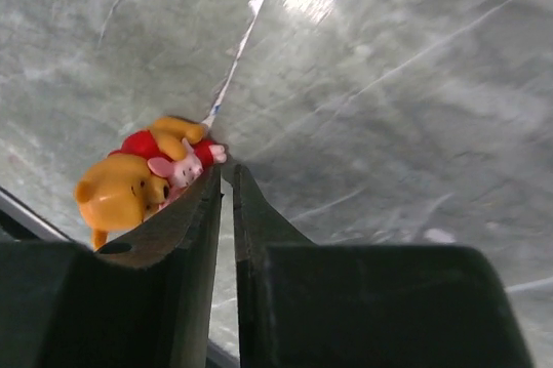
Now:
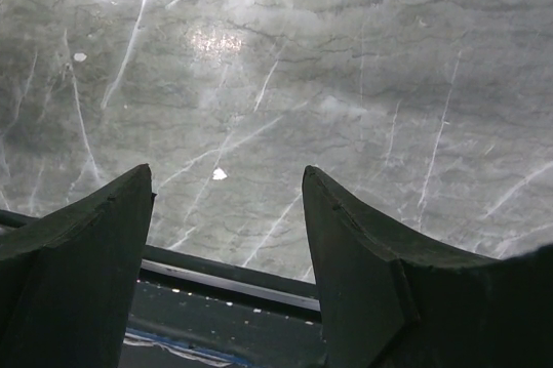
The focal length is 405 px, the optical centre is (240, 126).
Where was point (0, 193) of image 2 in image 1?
hidden
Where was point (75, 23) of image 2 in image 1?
[480, 196]
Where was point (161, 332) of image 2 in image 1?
out of view
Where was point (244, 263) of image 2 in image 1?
out of view
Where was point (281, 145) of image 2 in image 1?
out of view
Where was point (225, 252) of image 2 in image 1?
out of view
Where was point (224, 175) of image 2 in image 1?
out of view
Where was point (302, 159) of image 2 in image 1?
out of view
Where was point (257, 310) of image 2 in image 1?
out of view
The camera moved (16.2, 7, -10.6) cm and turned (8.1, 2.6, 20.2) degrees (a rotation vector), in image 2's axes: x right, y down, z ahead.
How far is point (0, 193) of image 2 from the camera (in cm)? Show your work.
Match in image 1: hidden, so can't triangulate
Estimated depth ≈ 29.9 cm
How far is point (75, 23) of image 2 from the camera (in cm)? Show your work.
Match in image 1: (480, 196)
Lens distortion: small
Without the rotation = (480, 196) rotated by (-8.1, -2.6, -20.2) degrees = (480, 168)
Disparity in x = 480 - 75 = 405 px
Pixels from centre = 480 - 240 = 240 px
Depth = (focal length · move right - pixels from centre · move ahead) / disparity = (405 · 16.2 - 240 · (-10.6)) / 405 = (6561 - (-2544)) / 405 = 9105 / 405 = 22.5 cm
